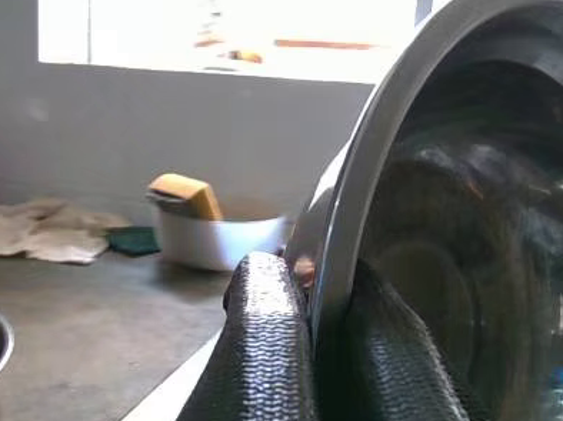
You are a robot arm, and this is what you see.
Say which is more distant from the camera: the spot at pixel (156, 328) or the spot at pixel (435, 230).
The spot at pixel (156, 328)
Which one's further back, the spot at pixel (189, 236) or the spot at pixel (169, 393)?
The spot at pixel (189, 236)
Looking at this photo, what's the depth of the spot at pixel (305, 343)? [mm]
Approx. 70 mm
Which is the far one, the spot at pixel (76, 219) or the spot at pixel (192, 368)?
The spot at pixel (76, 219)
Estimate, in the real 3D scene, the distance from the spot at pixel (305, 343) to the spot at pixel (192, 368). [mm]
Approx. 319 mm
